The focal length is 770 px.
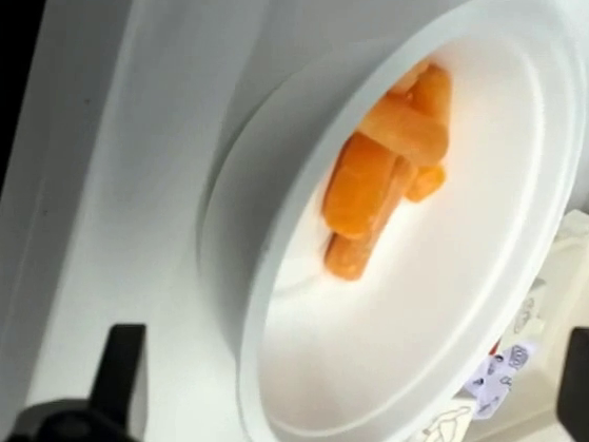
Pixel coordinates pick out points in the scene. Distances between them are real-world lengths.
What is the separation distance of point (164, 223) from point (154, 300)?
0.086 ft

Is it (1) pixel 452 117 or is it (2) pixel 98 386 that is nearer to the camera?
(2) pixel 98 386

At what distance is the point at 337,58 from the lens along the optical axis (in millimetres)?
236

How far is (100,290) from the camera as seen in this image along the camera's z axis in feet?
0.70

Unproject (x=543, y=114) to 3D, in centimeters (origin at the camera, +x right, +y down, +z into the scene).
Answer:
(7.8, -3.4, 26.1)

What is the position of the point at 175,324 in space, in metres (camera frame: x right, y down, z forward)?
(-0.038, 0.033, 0.244)

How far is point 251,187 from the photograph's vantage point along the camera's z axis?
0.21 metres

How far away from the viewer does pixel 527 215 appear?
0.925 feet

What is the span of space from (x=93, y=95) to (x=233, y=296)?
6.2 cm

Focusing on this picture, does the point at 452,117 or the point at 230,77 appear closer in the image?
the point at 230,77

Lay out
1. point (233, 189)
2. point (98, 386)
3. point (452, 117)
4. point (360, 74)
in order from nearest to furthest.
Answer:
point (98, 386), point (360, 74), point (233, 189), point (452, 117)

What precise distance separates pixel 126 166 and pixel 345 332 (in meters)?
0.13

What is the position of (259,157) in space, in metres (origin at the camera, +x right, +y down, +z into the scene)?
(-0.010, -0.017, 0.211)

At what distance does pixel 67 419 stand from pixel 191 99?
11.7 centimetres

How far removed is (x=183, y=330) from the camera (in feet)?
0.82

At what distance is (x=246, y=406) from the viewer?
0.19 meters

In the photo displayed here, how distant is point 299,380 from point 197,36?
124mm

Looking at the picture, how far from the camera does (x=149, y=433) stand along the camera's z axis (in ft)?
0.85

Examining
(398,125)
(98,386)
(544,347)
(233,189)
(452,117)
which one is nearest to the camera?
(98,386)

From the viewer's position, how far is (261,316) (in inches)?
7.11

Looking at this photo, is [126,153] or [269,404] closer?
[126,153]

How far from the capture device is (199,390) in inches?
10.58

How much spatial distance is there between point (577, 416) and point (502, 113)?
0.430ft
